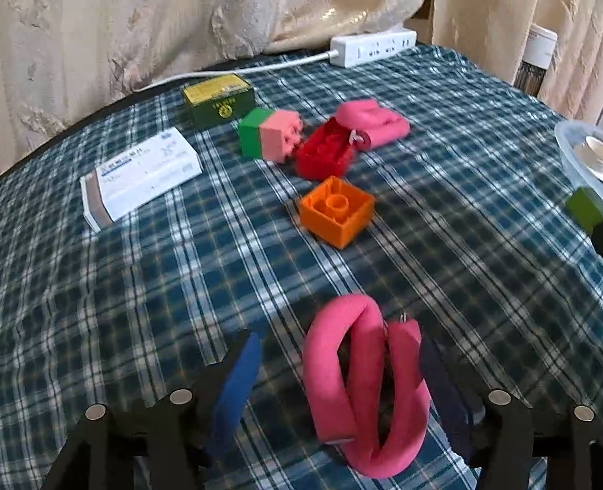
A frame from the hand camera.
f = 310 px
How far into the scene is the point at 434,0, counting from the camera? 16.4 inches
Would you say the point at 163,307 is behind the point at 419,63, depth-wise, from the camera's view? no
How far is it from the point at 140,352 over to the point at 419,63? 20.2 inches
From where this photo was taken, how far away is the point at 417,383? 4.3 inches
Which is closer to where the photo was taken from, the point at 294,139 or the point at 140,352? the point at 140,352
